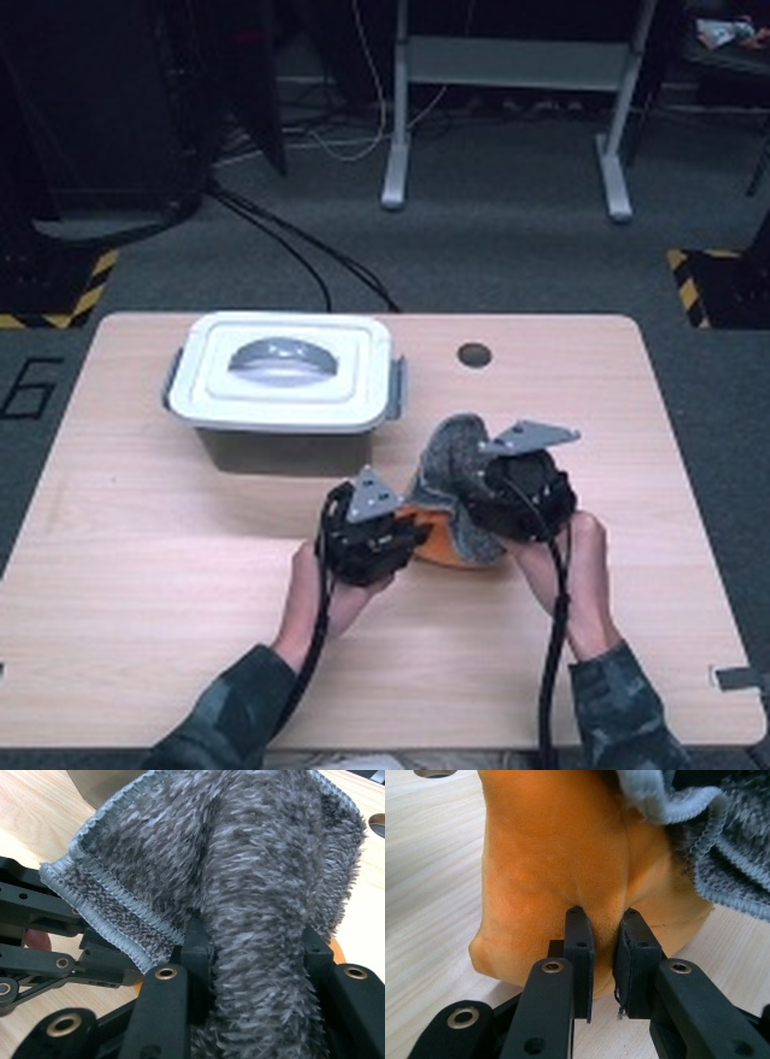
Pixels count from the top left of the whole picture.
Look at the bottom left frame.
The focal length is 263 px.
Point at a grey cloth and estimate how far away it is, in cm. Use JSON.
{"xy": [255, 860], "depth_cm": 8.0}
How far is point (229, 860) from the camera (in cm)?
8.2
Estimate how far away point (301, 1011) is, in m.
0.068
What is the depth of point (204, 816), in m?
0.090
